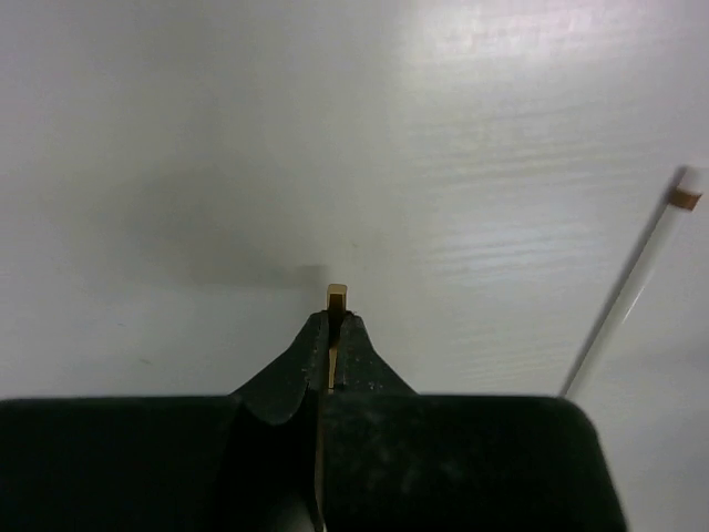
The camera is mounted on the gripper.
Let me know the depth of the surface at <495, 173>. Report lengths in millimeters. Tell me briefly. Relative to the camera, the surface at <495, 173> sits at a depth of 141 millimeters.
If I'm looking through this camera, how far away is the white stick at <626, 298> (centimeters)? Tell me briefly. The distance between the lens and the white stick at <626, 298> is 16.3 centimeters.
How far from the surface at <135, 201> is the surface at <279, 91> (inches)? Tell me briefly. Measured in 3D, the distance from the surface at <279, 91> to the surface at <135, 201> is 2.4 inches.
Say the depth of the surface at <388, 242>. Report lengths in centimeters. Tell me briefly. The depth of the surface at <388, 242> is 15.2 centimeters.
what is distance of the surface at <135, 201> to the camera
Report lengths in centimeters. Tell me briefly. Along the camera's viewing axis, the surface at <135, 201> is 14.5 centimeters out.
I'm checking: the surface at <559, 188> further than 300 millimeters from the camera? no
